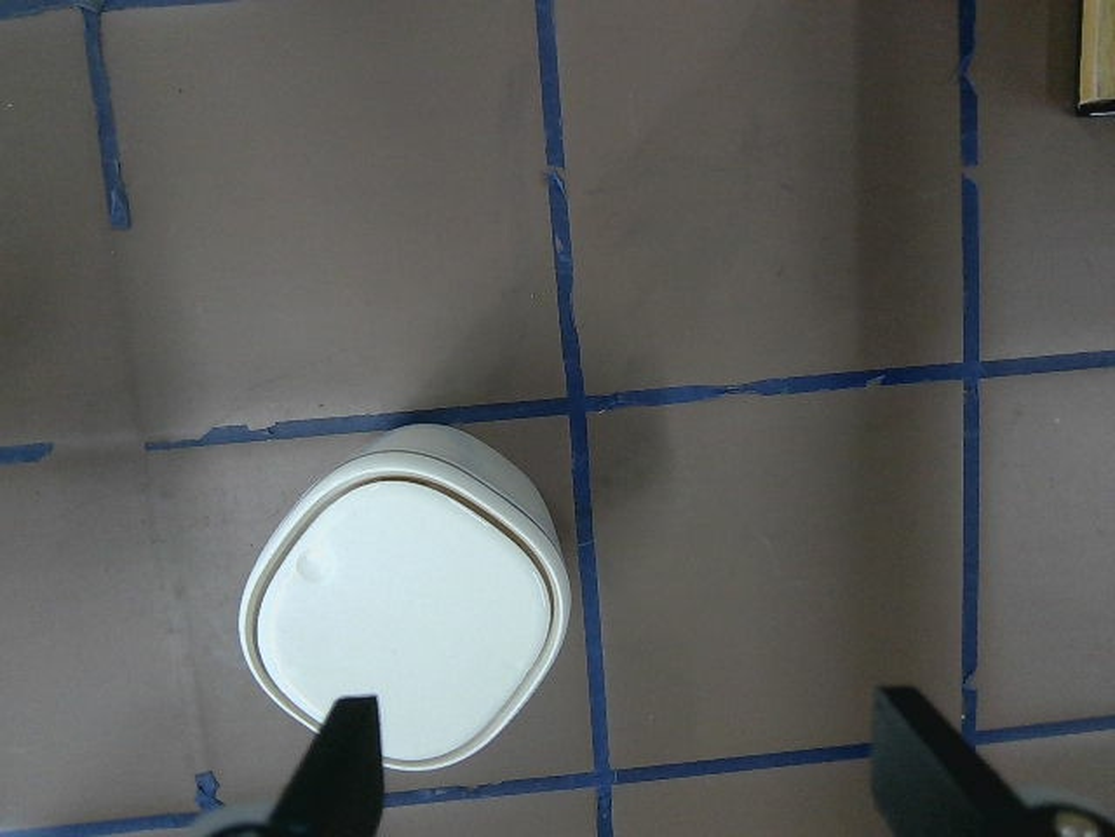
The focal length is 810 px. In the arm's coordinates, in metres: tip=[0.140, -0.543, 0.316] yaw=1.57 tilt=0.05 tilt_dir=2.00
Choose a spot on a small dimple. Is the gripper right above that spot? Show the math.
Small dimple: pixel (314, 560)
Spot straight below the gripper: (557, 469)
Offset right in the image ≈ -0.107 m
Offset up in the image ≈ -0.014 m
Image right, in the arm's axes = (cos(yaw), sin(yaw)) = (cos(1.57), sin(1.57)) = (0.001, 1.000)
Image up, in the arm's axes = (-sin(yaw), cos(yaw)) = (-1.000, 0.001)
Move = offset right × image right + offset up × image up = -0.107 × (0.001, 1.000) + (-0.014) × (-1.000, 0.001) = (0.014, -0.107) m
Goal = tip + move = (0.140, -0.543) + (0.014, -0.107) = (0.154, -0.650) m
Distance to move = √(0.014² + (-0.107)²) = 0.108 m
Lined up (within 0.02 m)? 0.108 ≥ 0.02, so no
